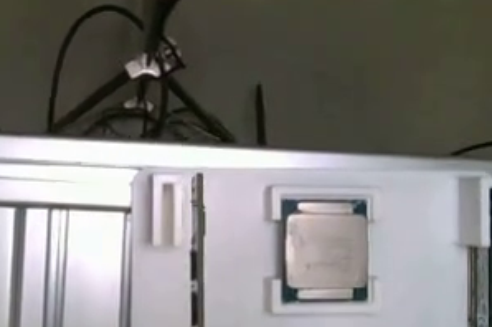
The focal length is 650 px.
To grasp the square metal-capped processor located at [326, 233], what opening width is needed (centimeters)? Digits only.
Answer:
4.2
Quick one: depth of the square metal-capped processor located at [326, 233] (centimeters)? Digits only.
Answer:
32.8
